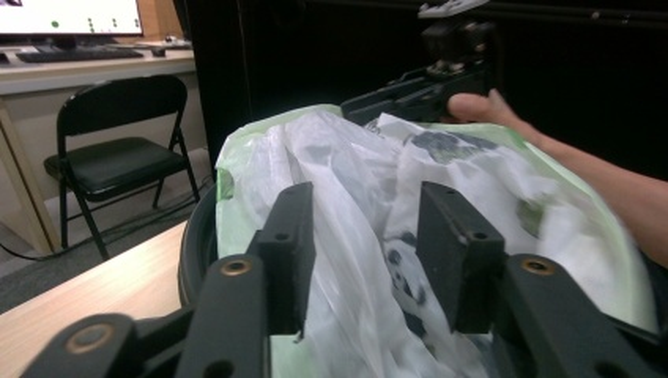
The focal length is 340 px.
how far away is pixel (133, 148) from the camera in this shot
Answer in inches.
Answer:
56.3 inches.
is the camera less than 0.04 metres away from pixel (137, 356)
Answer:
No.
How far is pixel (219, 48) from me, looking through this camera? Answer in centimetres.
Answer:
145.7 centimetres.
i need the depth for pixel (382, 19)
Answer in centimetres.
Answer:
129.1 centimetres.
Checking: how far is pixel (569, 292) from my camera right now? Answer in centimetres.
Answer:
6.3 centimetres.
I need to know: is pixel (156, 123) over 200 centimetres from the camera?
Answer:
No.
